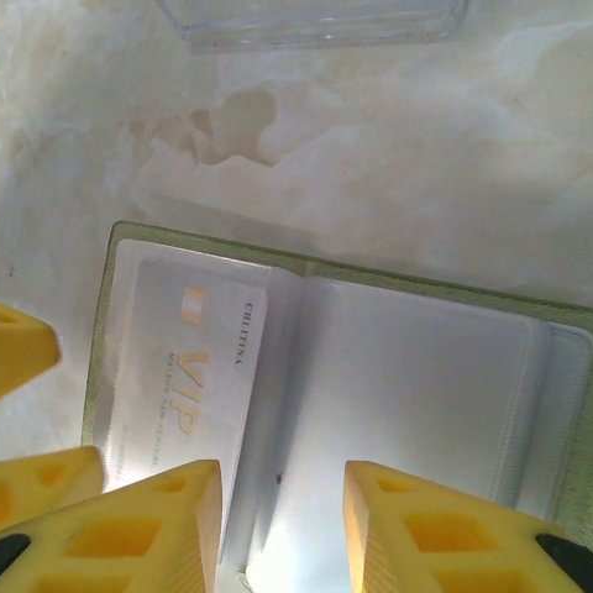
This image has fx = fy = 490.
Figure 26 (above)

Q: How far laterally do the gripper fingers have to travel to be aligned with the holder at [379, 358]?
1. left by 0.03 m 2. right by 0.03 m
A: 2.
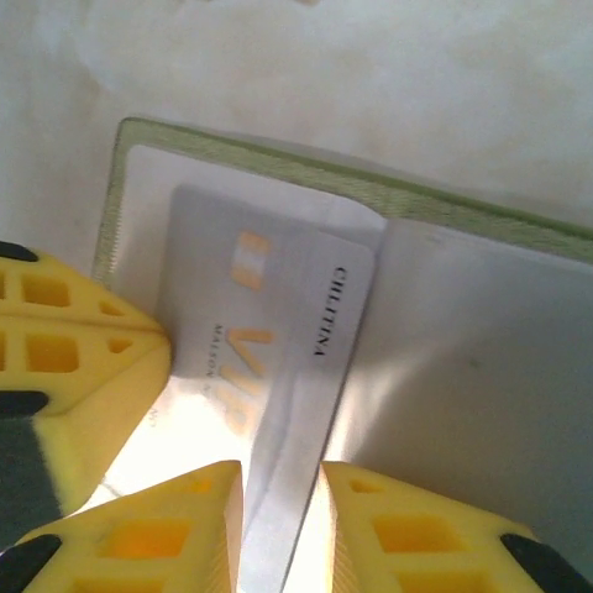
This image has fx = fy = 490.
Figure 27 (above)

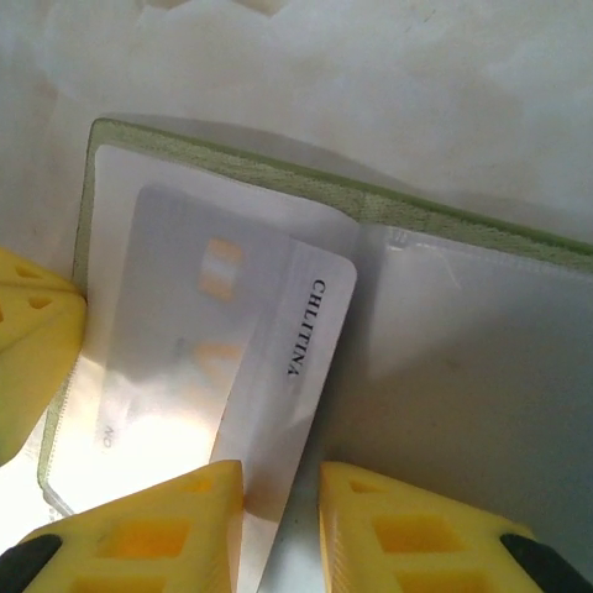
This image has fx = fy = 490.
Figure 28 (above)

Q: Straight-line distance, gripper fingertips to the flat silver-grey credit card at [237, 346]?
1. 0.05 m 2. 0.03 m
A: 2.
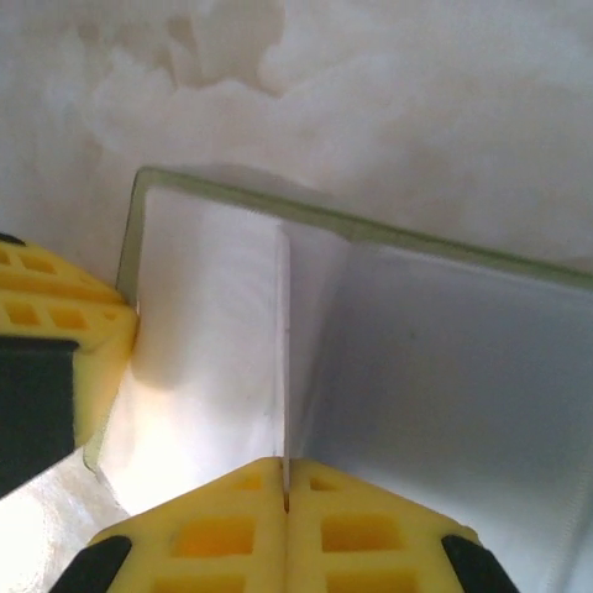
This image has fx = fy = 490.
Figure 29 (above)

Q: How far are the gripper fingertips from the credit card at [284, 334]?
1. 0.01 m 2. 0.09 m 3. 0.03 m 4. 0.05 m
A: 4.
